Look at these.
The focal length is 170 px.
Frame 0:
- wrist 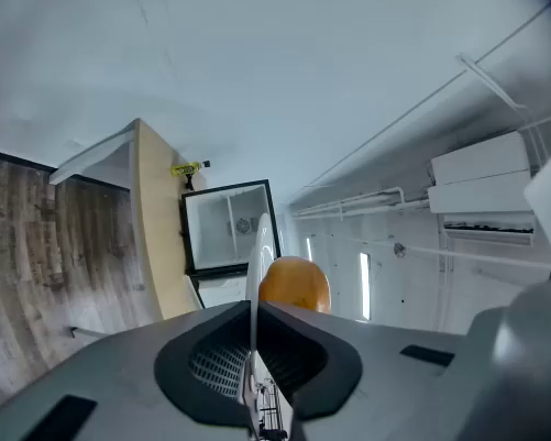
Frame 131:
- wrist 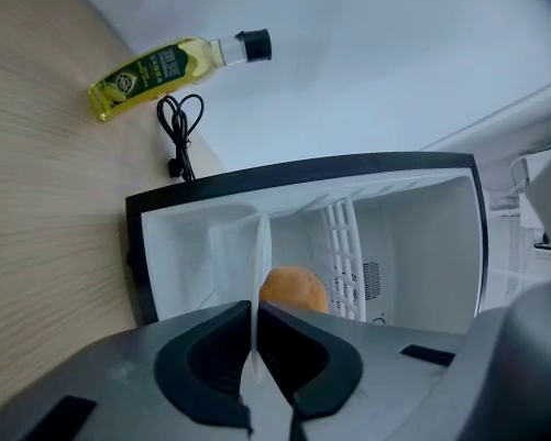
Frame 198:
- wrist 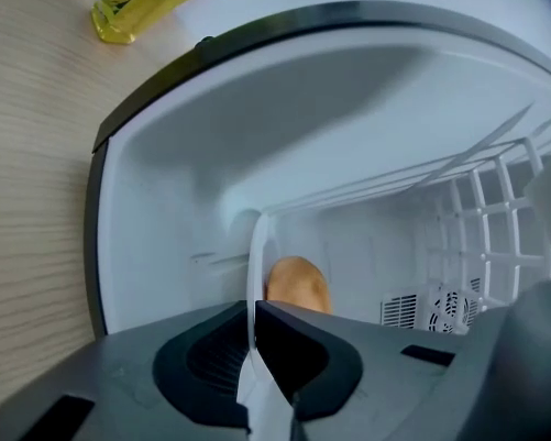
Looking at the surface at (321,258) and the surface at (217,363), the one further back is the surface at (321,258).
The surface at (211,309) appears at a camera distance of 8.7 cm.
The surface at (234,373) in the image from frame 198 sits 7.6 cm from the camera.
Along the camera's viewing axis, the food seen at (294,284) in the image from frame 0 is 12.9 cm out.
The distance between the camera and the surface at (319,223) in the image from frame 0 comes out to 506.4 cm.
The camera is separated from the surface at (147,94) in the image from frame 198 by 4.0 cm.
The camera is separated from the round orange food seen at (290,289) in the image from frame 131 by 12.8 cm.
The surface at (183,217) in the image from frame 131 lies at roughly 14.4 cm from the camera.
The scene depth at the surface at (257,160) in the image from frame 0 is 121.4 cm.
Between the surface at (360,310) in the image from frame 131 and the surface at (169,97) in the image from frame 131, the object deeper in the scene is the surface at (169,97) in the image from frame 131.
